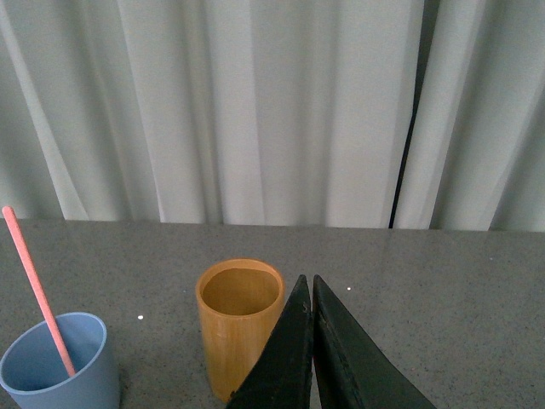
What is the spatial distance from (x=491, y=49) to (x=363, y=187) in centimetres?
27.3

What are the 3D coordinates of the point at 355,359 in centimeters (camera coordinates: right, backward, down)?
(1.6, -6.7, 3.0)

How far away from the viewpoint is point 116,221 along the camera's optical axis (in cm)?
64.6

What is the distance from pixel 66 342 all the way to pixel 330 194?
444mm

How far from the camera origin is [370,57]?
0.476 m

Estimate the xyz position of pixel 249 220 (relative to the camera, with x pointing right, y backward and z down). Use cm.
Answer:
(-4.3, -63.3, 2.1)

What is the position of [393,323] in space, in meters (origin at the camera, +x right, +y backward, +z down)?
(0.155, -0.433, 0.147)

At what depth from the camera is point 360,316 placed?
0.444 metres

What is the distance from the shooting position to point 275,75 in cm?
49.9

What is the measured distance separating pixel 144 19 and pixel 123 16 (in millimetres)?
27

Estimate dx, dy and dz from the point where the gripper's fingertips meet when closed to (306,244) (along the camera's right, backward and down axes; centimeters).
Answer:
(5.0, -48.0, 3.9)

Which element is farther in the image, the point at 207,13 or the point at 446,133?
the point at 446,133

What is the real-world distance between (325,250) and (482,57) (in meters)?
0.378

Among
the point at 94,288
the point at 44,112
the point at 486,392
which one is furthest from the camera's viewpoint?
the point at 44,112

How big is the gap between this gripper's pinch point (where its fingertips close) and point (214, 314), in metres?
0.195

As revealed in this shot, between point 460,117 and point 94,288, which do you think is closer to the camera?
point 94,288

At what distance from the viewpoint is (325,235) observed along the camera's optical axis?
0.603 m

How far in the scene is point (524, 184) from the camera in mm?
603

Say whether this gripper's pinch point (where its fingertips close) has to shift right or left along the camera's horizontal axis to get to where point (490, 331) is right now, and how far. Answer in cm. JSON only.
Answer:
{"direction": "right", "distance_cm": 26.6}

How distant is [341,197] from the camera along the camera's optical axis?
1.980 ft

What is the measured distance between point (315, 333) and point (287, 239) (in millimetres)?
513

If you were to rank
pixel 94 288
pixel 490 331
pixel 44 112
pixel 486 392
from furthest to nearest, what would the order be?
pixel 44 112
pixel 94 288
pixel 490 331
pixel 486 392

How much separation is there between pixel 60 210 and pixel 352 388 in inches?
29.44

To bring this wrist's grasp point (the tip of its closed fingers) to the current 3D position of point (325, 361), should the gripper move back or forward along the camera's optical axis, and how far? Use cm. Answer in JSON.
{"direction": "back", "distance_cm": 2.3}

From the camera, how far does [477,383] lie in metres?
0.362

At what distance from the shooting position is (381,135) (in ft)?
1.753

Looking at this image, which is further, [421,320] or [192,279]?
[192,279]
